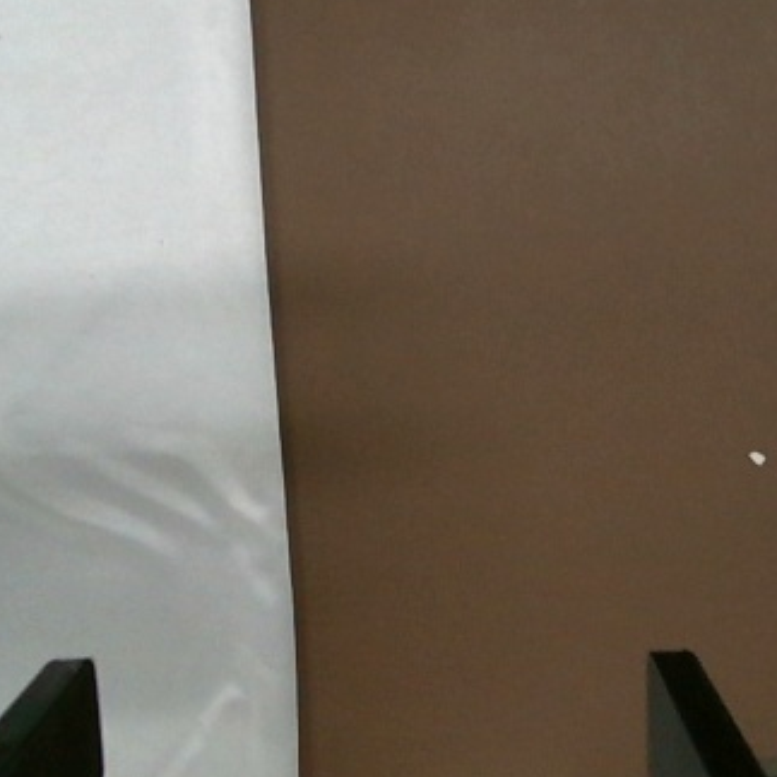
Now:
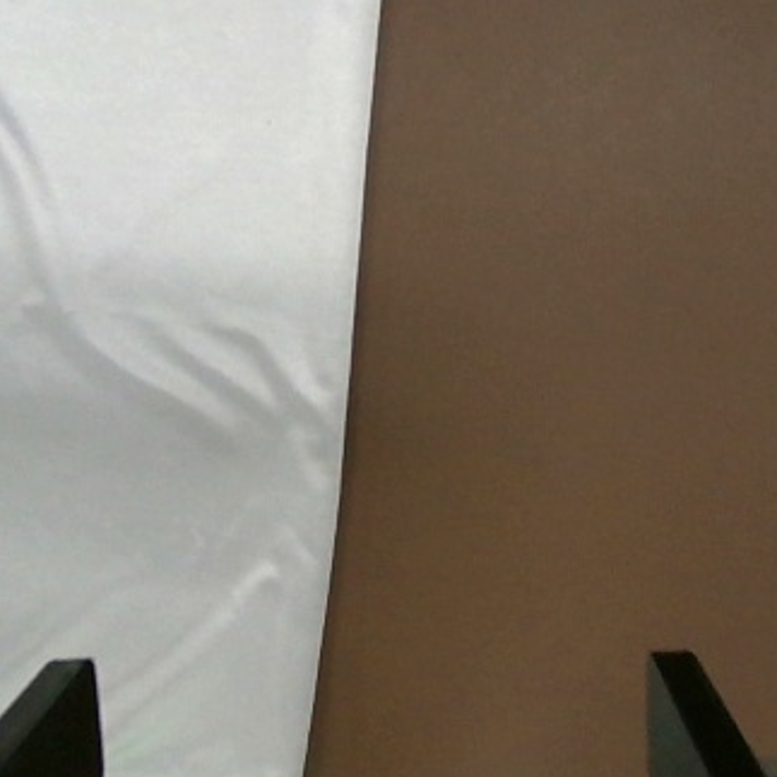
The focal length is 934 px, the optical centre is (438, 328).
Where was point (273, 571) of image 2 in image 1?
[237, 691]
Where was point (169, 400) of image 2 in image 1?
[104, 535]
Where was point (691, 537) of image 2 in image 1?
[658, 595]
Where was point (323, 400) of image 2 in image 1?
[261, 514]
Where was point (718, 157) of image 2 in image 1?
[625, 210]
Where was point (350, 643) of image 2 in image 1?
[327, 752]
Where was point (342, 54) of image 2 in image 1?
[225, 162]
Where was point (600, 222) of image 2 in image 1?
[515, 293]
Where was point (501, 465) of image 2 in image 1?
[453, 551]
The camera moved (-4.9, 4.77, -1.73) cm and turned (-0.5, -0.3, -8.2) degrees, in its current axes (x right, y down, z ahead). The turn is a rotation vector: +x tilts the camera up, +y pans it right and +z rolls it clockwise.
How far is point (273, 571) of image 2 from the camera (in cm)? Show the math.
In image 1: (237, 691)
Lens distortion: small
With the camera's turn undone = (237, 691) rotated by (0.5, 0.3, 8.2) degrees = (194, 649)
Disparity in x = 194 - 273 = -79 px
Pixels from centre = 194 - 438 = -244 px
Depth = (focal length * move right - pixels from centre * move ahead) / disparity = (934 * (-4.9) - (-244) * (-1.73)) / (-79) = (-4576.6 - 422.12) / (-79) = -4998.72 / (-79) = 63.3 cm
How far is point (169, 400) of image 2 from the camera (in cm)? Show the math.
In image 1: (104, 535)
Lens distortion: small
With the camera's turn undone = (104, 535) rotated by (0.5, 0.3, 8.2) degrees = (85, 477)
Disparity in x = 85 - 169 = -84 px
Pixels from centre = 85 - 438 = -353 px
Depth = (focal length * move right - pixels from centre * move ahead) / disparity = (934 * (-4.9) - (-353) * (-1.73)) / (-84) = (-4576.6 - 610.69) / (-84) = -5187.29 / (-84) = 61.8 cm
